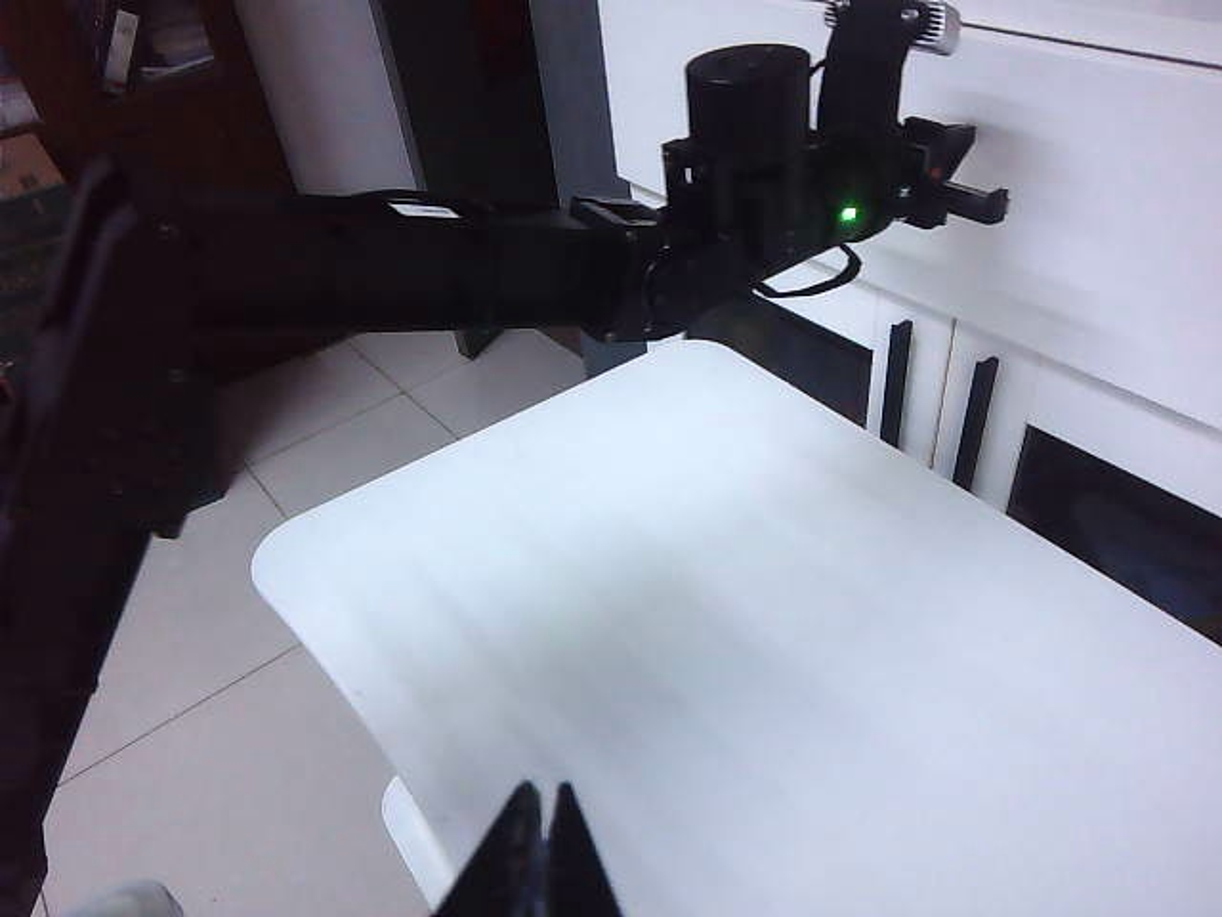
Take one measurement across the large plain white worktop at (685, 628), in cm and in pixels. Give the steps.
Actual span ≈ 59.9 cm
Opposite edges: (289, 628), (1186, 628)
Span in the image = 1186 - 289 = 897 px
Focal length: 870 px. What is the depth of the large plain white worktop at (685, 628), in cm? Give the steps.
Distance = focal length * actual span / span in the image = 870 * 59.9 / 897 = 58.1 cm
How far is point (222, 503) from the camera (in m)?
2.042
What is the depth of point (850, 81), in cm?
46.7
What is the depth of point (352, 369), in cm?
245.3
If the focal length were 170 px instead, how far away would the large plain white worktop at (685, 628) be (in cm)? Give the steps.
Distance = focal length * actual span / span in the image = 170 * 59.9 / 897 = 11.4 cm
